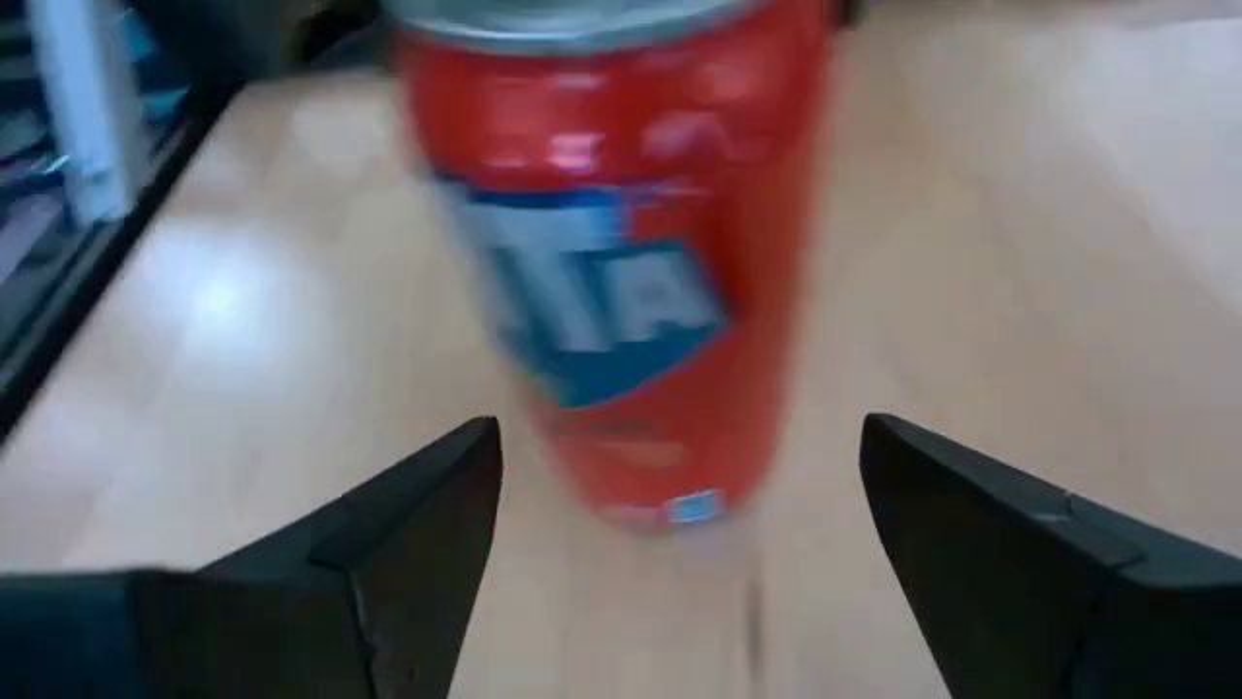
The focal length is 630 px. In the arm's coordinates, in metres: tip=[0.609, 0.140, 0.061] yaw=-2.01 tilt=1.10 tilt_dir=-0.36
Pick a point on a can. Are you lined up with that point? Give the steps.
Can: at (612, 253)
Going straight down, the gripper lands at: (698, 582)
Offset right in the image ≈ -0.005 m
Offset up in the image ≈ 0.009 m
Image right, in the arm's axes = (cos(yaw), sin(yaw)) = (cos(-2.01), sin(-2.01)) = (-0.425, -0.905)
Image up, in the arm's axes = (-sin(yaw), cos(yaw)) = (0.905, -0.425)
Move = offset right × image right + offset up × image up = -0.005 × (-0.425, -0.905) + 0.009 × (0.905, -0.425) = (0.010, 0.001) m
New position = tip + move = (0.609, 0.140) + (0.010, 0.001) = (0.619, 0.141) m
Distance to move = √(0.010² + 0.001²) = 0.010 m
Lined up (within 0.02 m)? 0.010 < 0.02, so yes
